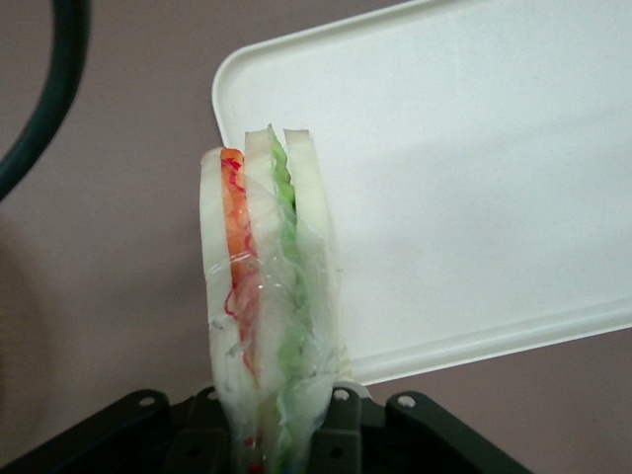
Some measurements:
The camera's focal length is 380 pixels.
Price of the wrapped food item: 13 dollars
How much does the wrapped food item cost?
The wrapped food item costs 13 dollars.
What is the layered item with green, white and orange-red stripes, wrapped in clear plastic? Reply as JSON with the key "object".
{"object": "sandwich"}
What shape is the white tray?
Rectangular with rounded corners
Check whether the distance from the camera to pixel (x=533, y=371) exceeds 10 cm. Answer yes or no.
yes
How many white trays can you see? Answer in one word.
One
